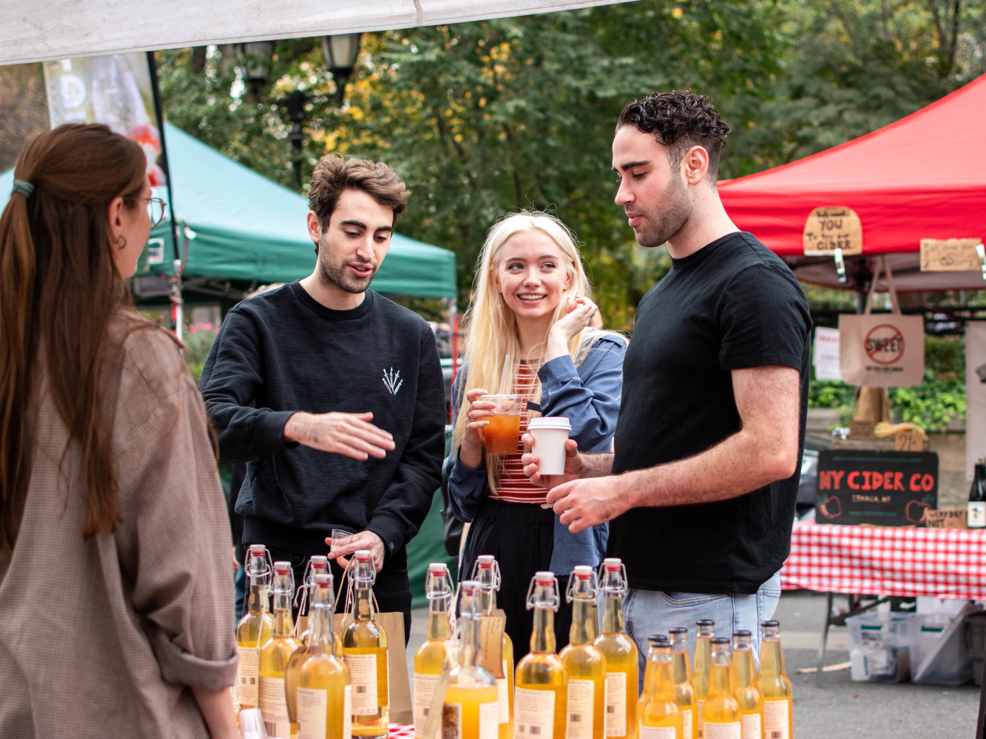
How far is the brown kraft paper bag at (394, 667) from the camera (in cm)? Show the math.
Edges: (388, 612), (404, 723)
Actual size ~ 22.3 cm
Size in pixels = sqrt((404 - 388)**2 + (723 - 612)**2) = 112 px
Focal length ~ 1120 px
Depth = focal length * actual size / size in pixels = 1120 * 22.3 / 112 = 223.0 cm
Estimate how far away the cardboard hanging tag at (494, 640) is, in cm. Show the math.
Edges: (498, 609), (495, 677)
Actual size ~ 12.0 cm
Size in pixels = sqrt((498 - 495)**2 + (677 - 609)**2) = 68 px
Depth = focal length * actual size / size in pixels = 1120 * 12.0 / 68 = 197.6 cm
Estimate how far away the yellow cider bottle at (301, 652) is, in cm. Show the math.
Edges: (325, 556), (294, 724)
Actual size ~ 28.9 cm
Size in pixels = sqrt((325 - 294)**2 + (724 - 556)**2) = 171 px
Depth = focal length * actual size / size in pixels = 1120 * 28.9 / 171 = 189.3 cm
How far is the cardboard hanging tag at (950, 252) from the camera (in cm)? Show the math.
Edges: (920, 258), (978, 258)
Actual size ~ 27.7 cm
Size in pixels = 978 - 920 = 58 px
Depth = focal length * actual size / size in pixels = 1120 * 27.7 / 58 = 534.9 cm
